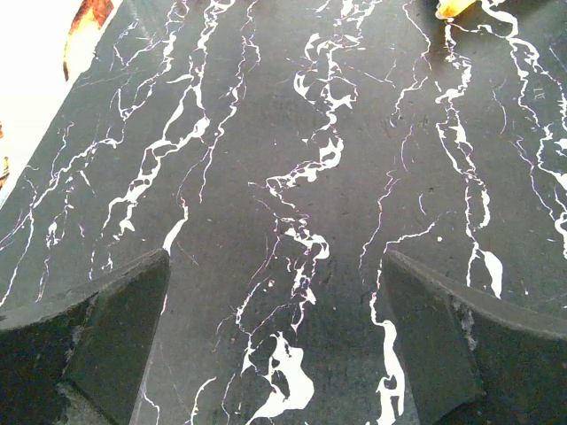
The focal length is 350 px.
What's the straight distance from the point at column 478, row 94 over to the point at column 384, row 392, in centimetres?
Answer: 22.2 cm
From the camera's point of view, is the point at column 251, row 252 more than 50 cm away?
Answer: No
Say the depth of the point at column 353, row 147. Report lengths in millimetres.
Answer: 250 mm
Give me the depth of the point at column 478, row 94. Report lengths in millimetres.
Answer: 258 mm
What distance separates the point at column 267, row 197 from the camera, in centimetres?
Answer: 23.9 cm
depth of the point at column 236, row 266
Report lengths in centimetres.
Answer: 21.8 cm
